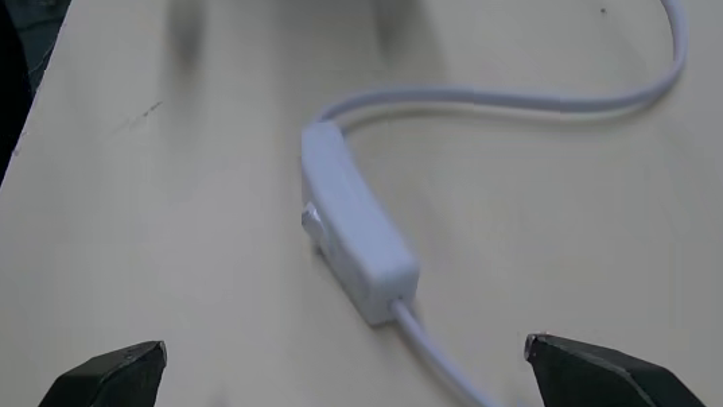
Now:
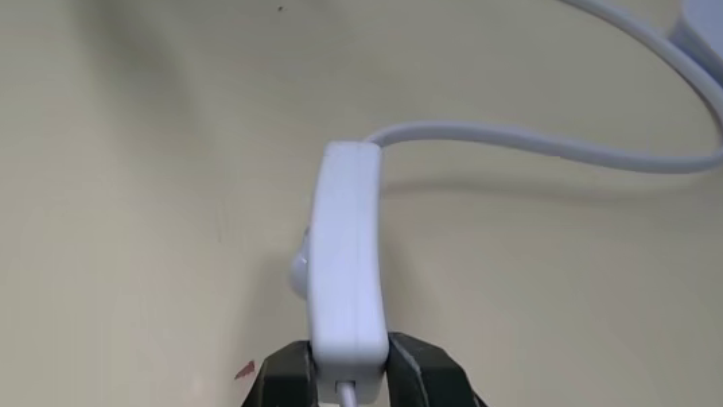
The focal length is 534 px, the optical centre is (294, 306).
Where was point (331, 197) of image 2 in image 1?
moved
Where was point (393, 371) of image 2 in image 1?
on the gripper
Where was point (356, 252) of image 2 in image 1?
moved
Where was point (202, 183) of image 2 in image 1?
[496, 148]
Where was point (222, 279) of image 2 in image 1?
[510, 246]
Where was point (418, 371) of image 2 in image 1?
on the gripper
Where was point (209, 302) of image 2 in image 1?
[493, 265]
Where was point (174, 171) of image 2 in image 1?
[467, 129]
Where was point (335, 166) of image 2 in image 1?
moved
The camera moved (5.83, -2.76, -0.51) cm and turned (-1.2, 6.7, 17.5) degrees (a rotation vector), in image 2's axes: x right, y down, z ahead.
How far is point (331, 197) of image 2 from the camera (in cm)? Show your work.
Match in image 1: it moved, so can't triangulate
Estimated depth ~ 10.7 cm
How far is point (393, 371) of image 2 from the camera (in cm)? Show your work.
Match in image 1: it moves with the camera, so can't triangulate
Estimated depth ~ 8.9 cm
